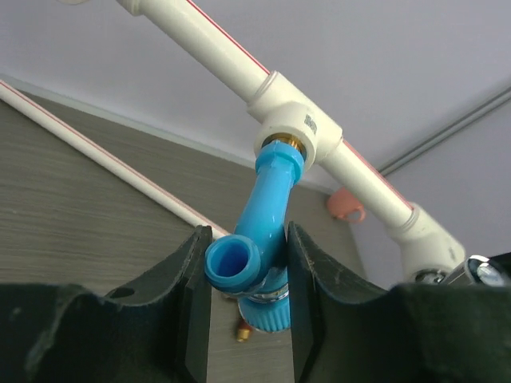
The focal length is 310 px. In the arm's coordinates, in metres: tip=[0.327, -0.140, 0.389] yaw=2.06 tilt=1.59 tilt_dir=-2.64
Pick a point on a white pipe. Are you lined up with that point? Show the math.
White pipe: at (345, 163)
Spot straight below the gripper: (249, 231)
Offset right in the image ≈ 0.066 m
Offset up in the image ≈ 0.071 m
Image right, in the arm's axes = (cos(yaw), sin(yaw)) = (cos(2.06), sin(2.06)) = (-0.470, 0.883)
Image up, in the arm's axes = (-sin(yaw), cos(yaw)) = (-0.883, -0.470)
Move = offset right · image right + offset up · image up = 0.066 · (-0.470, 0.883) + 0.071 · (-0.883, -0.470) = (-0.094, 0.025) m
Target = tip + move = (0.327, -0.140) + (-0.094, 0.025) = (0.233, -0.115) m
Distance to move = √((-0.094)² + 0.025²) = 0.097 m
Lined up (within 0.02 m)? 0.097 ≥ 0.02, so no
